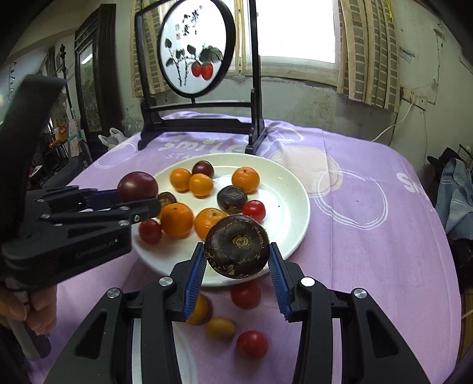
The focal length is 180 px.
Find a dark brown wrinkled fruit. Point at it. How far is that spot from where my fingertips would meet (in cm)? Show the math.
Where the fingertips would meet: pixel (238, 251), depth ~ 12.9 cm
Dark brown wrinkled fruit: pixel (236, 247), depth ~ 11.1 cm
Ahead = object depth - fingertip depth = 11.1 - 12.9 = -1.8 cm
Right of the fingertips ~ -0.1 cm
Down from the fingertips ~ -0.8 cm
Total distance = sqrt(ahead**2 + right**2 + down**2) = sqrt((-1.8)**2 + (-0.1)**2 + (-0.8)**2) = 2.0 cm
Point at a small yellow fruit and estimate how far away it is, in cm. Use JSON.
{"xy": [220, 328], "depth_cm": 13.6}
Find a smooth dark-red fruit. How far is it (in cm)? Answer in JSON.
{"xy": [137, 186], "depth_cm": 14.5}
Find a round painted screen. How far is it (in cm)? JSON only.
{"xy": [197, 50], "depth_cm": 30.5}
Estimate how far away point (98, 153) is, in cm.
138.7
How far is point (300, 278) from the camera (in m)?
0.079
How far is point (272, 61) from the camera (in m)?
0.778
